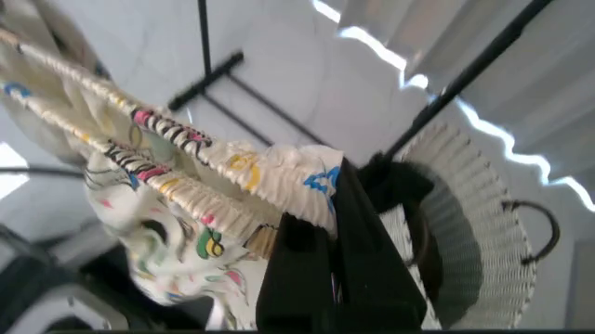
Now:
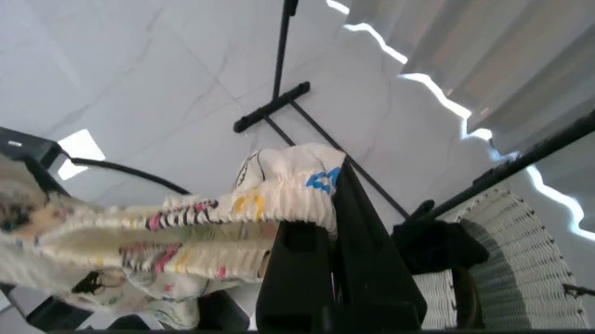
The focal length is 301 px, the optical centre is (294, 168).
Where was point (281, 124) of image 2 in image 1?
[220, 99]
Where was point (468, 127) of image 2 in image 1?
[405, 76]
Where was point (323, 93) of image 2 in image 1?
[258, 61]
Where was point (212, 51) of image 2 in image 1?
[129, 29]
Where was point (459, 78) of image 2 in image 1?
[393, 28]
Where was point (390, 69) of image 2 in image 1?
[323, 28]
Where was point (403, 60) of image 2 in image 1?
[336, 18]
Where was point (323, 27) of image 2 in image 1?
out of view
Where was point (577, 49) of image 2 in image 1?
out of view
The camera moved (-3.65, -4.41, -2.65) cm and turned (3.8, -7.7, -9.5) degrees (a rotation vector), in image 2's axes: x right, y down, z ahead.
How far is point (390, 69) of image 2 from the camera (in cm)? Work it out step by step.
Same point in image 1: (323, 28)
Lens distortion: small
With the camera's turn undone = (323, 28) rotated by (-3.8, 7.7, 9.5) degrees = (384, 58)
Shift in y = 58 - 69 = -11 px
Pixels from centre = 58 - 168 = -110 px
Depth = (focal length * move down - pixels from centre * move ahead) / shift = (301 * (-4.41) - (-110) * (-2.65)) / (-11) = (-1327.41 - 291.5) / (-11) = -1618.91 / (-11) = 147.2 cm
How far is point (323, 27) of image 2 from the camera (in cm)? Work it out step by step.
Same point in image 1: out of view, so can't triangulate
Depth: about 154.2 cm
